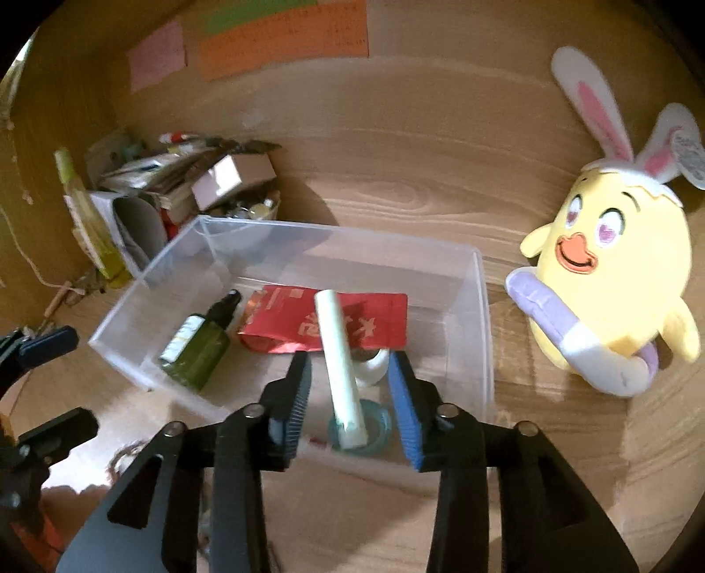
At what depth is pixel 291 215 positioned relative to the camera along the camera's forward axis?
337 mm

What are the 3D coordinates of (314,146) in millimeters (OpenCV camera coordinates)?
(-36, -159, 265)

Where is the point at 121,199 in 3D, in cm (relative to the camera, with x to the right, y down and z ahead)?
(-23.9, -9.9, 20.1)

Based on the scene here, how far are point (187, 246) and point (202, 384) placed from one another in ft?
0.417

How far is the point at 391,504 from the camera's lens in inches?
5.23

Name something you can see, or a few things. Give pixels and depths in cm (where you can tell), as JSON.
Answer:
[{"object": "dark spray bottle", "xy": [198, 344], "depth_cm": 17.8}, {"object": "clear bin", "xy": [478, 317]}]

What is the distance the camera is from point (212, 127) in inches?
10.74

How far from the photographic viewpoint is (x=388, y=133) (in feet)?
0.762

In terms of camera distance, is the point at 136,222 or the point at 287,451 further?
the point at 136,222

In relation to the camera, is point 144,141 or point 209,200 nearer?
point 209,200

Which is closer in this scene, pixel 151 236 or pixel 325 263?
pixel 325 263

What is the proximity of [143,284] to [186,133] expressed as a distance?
24.2 cm

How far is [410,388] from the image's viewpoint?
0.295 feet

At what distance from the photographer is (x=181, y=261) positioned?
0.217m

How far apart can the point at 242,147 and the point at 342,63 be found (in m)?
0.135

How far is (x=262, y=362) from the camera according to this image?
210 mm

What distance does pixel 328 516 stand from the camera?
0.422ft

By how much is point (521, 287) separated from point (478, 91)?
0.176 m
